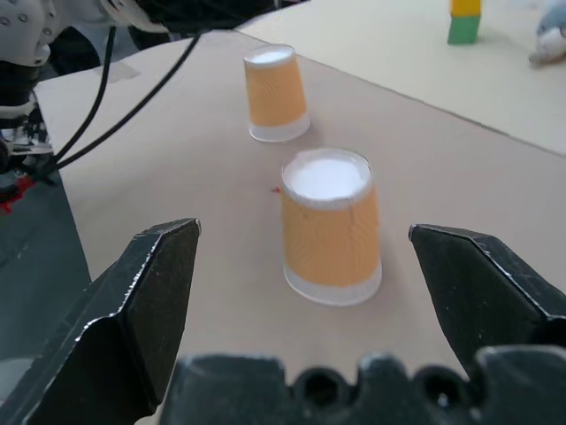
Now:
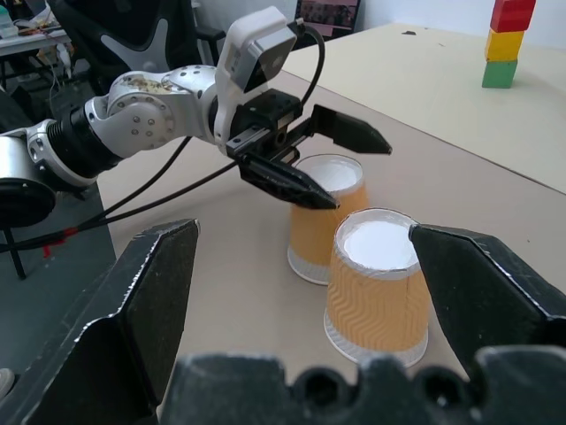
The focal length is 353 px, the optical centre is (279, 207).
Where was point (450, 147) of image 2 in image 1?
[412, 101]
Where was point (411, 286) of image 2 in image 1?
[356, 216]
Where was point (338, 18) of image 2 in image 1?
out of view
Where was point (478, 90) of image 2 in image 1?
[442, 47]
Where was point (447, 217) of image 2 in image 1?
[404, 165]
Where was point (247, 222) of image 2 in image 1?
[207, 178]
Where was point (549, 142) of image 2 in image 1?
[507, 93]
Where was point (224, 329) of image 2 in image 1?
hidden
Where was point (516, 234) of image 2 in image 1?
[470, 177]
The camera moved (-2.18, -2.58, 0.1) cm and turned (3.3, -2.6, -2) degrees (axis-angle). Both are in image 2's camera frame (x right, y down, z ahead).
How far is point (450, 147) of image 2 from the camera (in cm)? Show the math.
Match in image 1: (412, 101)
Lens distortion: small
With the camera's turn undone = (412, 101) rotated by (-3.3, 2.6, 2) degrees = (432, 126)
Parallax in y = 126 - 147 = -21 px
Pixels from centre = 126 - 207 = -81 px
Depth = (focal length * move down - pixels from centre * move ahead) / parallax = (353 * (-2.58) - (-81) * 0.1) / (-21) = (-910.74 - (-8.1)) / (-21) = -902.64 / (-21) = 43.0 cm
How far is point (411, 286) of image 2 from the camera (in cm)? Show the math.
Match in image 1: (356, 216)
Lens distortion: small
With the camera's turn undone = (356, 216) rotated by (-3.3, 2.6, 2) degrees = (373, 240)
Parallax in y = 240 - 286 = -46 px
Pixels from centre = 240 - 207 = 33 px
Depth = (focal length * move down - pixels from centre * move ahead) / parallax = (353 * (-2.58) - 33 * 0.1) / (-46) = (-910.74 - 3.3) / (-46) = -914.04 / (-46) = 19.9 cm
